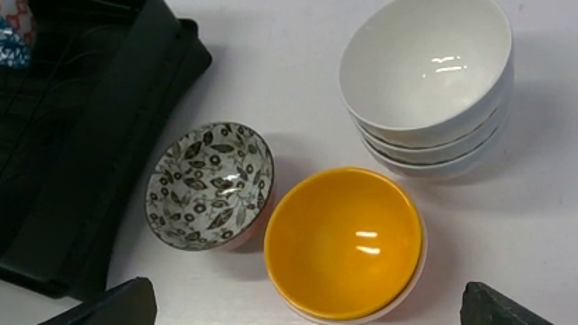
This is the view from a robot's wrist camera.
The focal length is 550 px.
Q: Find the distance between the yellow bowl @ <342, 247> and the camera. Reply in plain English.
A: I'd estimate 41.7 cm.
Q: I'd like to know the width of the top white bowl @ <421, 67>. Reply in plain English.
A: About 11.8 cm.
Q: how far away is the grey-patterned bowl @ <209, 192> from the camera in this shot
Reply in plain English.
A: I'd estimate 49.4 cm.
